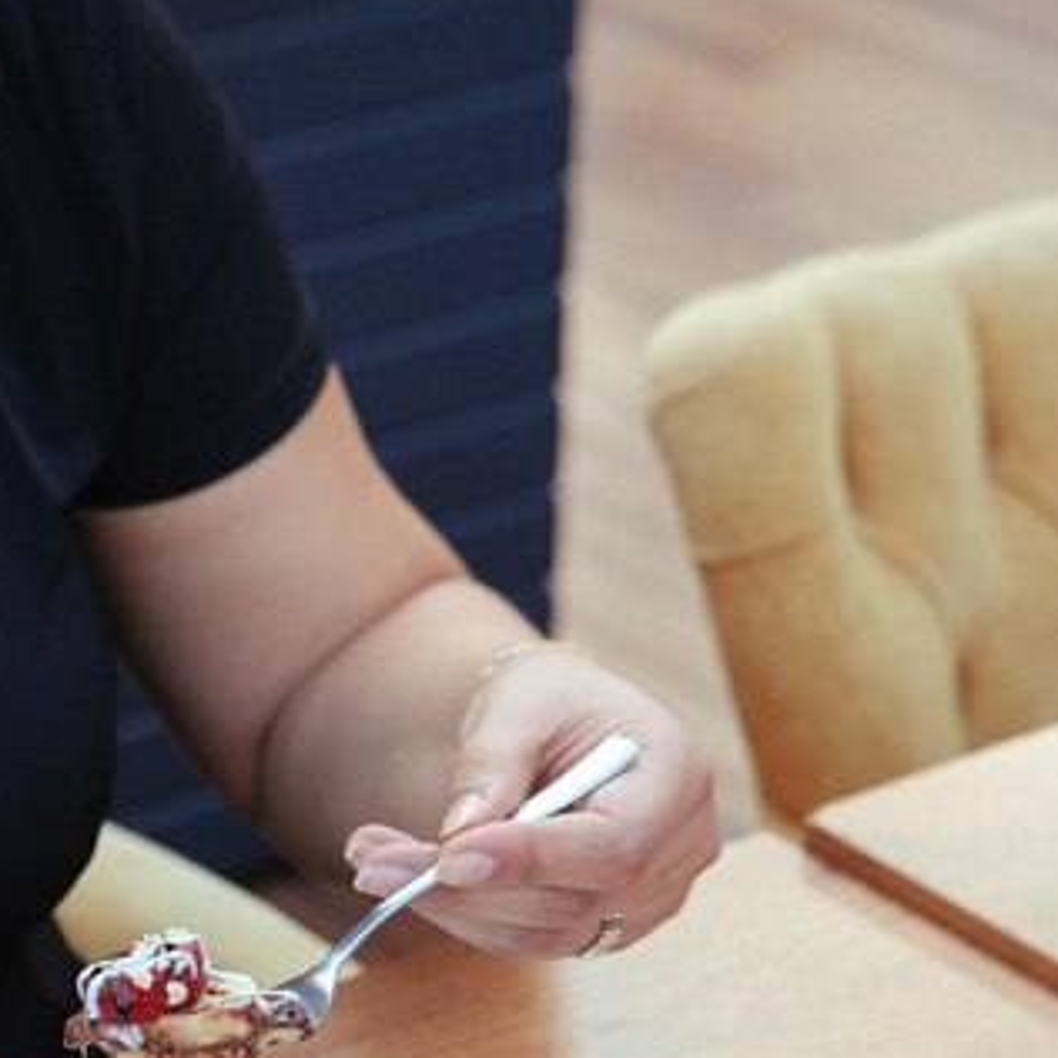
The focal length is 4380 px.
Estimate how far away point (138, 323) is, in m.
1.52
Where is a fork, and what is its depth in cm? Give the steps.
Location: (380, 915)
Opposite edges: (269, 999), (634, 741)
Apparent size = √((634 − 269)² + (999 − 741)²) = 447 px
Physical size ≈ 13.5 cm
Distance from the camera = focal length × physical size / apparent size = 4380 × 13.5 / 447 = 132.3 cm
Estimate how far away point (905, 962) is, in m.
1.40
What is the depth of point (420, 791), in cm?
147.7
